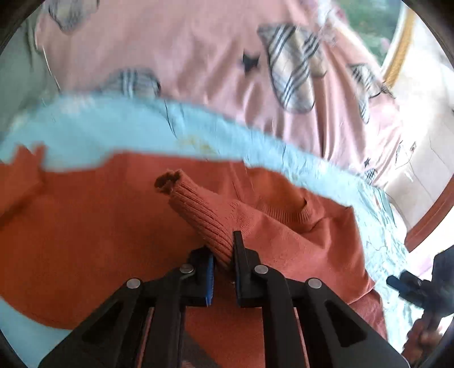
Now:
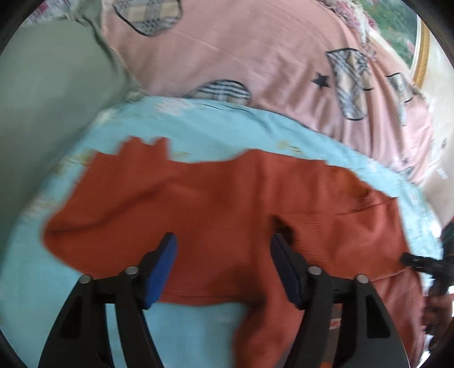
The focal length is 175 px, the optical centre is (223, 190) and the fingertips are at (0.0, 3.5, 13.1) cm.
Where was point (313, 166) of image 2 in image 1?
[222, 167]
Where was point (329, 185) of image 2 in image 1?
[245, 192]
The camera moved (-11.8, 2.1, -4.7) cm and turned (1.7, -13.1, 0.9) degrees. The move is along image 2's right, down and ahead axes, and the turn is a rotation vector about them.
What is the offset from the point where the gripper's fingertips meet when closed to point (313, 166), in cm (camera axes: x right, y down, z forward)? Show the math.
Match in image 1: (222, 167)
Lens distortion: too large to triangulate
Depth by eye: about 28.8 cm
Right of the camera: about 16.5 cm
Down from the camera: about -4.4 cm
From the fingertips = (right, down, depth) - fingertips = (16.5, -4.4, 28.8) - (0.0, 3.5, 13.1) = (16.5, -7.9, 15.7) cm
If I closed now, would that point be between the fingertips? no
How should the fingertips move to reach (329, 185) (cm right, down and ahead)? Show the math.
Match in image 1: (245, 192)
Lens distortion: too large to triangulate
Depth by eye: about 27.6 cm
Right of the camera: about 19.2 cm
Down from the camera: about -0.9 cm
From the fingertips = (right, down, depth) - fingertips = (19.2, -0.9, 27.6) - (0.0, 3.5, 13.1) = (19.2, -4.4, 14.5) cm
If I closed now, would that point be between the fingertips? no
